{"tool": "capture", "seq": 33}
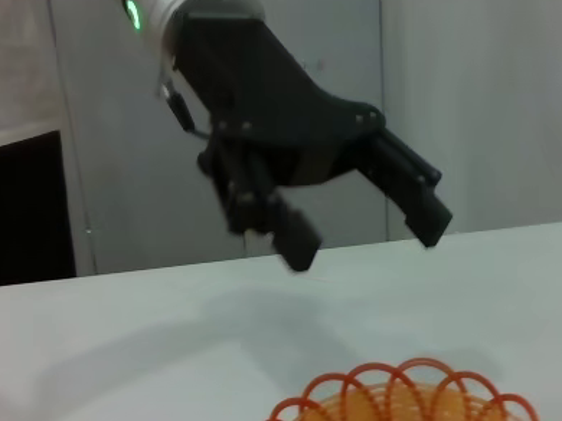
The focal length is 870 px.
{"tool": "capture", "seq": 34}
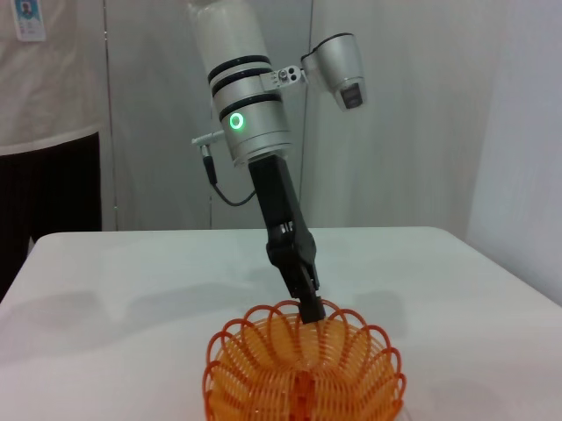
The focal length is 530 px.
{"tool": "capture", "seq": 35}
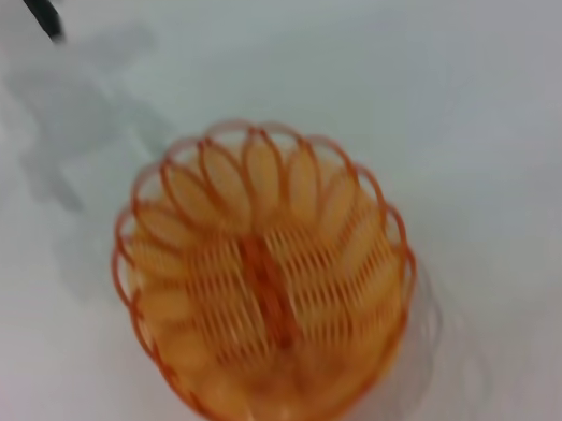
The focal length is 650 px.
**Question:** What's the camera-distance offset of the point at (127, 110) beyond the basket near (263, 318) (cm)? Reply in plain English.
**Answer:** The point at (127, 110) is 15.6 cm farther back.

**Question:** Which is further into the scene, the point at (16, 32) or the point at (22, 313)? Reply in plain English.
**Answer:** That's the point at (16, 32).

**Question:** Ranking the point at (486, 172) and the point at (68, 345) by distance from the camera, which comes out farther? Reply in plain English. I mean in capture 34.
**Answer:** Probably the point at (486, 172).

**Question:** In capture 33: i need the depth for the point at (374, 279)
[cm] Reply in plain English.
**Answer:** Around 72.0 cm.

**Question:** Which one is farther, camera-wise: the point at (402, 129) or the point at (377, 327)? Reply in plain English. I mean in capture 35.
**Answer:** The point at (402, 129) is the farther one.

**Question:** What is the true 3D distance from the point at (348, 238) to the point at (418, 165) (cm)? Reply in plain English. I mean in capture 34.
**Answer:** Around 30.1 cm.

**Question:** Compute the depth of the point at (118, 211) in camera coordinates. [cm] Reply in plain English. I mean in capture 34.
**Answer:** That's 174.8 cm.

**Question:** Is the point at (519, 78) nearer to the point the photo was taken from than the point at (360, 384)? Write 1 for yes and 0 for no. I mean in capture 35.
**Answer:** 0

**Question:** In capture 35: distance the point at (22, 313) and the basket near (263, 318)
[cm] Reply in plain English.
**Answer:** Approximately 14.4 cm.

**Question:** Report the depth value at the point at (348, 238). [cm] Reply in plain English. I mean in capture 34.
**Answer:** About 78.1 cm from the camera.

